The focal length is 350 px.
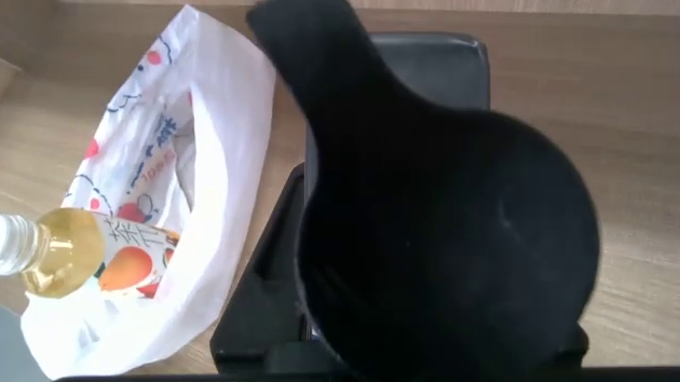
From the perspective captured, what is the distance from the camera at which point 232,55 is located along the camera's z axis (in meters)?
0.353

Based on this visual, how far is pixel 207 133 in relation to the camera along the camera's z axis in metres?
0.318

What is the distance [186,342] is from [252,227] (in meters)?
0.125

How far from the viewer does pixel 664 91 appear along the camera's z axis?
294mm

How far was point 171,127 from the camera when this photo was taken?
41.4cm

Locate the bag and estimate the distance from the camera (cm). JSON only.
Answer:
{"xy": [158, 213], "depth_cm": 38.7}

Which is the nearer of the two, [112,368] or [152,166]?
[112,368]

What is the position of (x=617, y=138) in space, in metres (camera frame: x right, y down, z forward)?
(0.233, -0.044, 0.292)

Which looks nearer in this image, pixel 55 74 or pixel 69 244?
pixel 69 244

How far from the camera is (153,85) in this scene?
36.7 cm

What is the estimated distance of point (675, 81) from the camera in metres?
0.295

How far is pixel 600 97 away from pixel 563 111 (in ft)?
0.106

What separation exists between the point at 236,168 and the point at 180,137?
0.134 m

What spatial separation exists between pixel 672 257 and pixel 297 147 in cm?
32.8

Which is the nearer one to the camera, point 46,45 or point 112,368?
point 112,368

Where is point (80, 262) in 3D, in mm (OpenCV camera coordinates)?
(-196, 54, 264)

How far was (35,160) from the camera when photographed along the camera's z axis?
49.3 centimetres

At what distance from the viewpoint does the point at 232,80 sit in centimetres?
34.5
